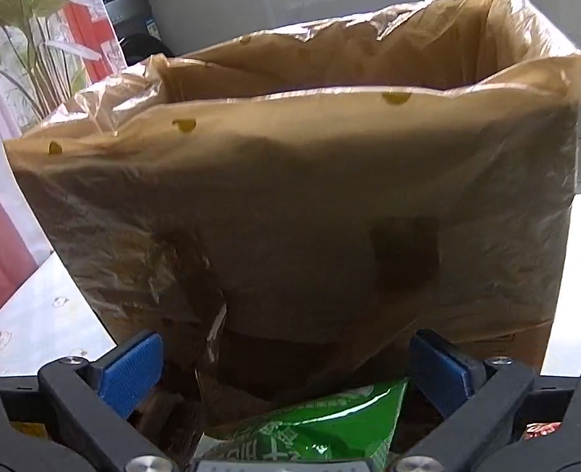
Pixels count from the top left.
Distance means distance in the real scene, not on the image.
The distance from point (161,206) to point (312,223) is 7.3cm.
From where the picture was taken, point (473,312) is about 20.2cm away.
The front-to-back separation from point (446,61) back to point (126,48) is 85.3cm.
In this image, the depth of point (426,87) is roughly 31.7cm.
